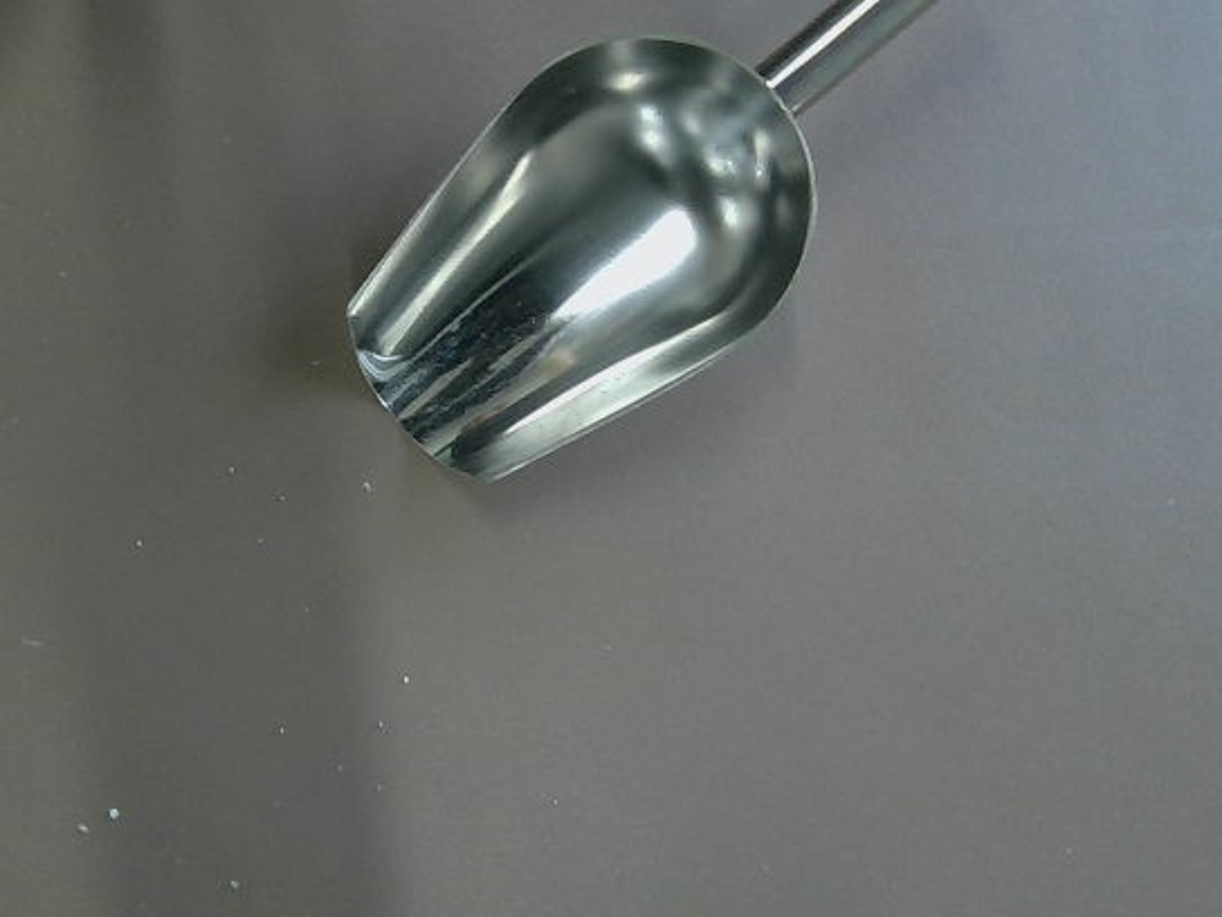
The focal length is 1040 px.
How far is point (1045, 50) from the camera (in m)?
0.34
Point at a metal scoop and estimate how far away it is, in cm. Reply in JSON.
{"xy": [616, 230], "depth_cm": 30.9}
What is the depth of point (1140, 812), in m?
0.33
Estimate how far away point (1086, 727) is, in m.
0.33
